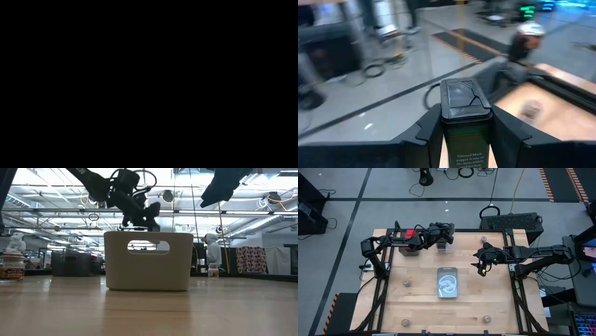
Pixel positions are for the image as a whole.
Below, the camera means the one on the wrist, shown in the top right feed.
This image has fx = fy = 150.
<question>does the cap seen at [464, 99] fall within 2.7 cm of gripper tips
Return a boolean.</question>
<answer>True</answer>
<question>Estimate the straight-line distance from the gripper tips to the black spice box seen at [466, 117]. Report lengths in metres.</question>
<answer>0.024 m</answer>
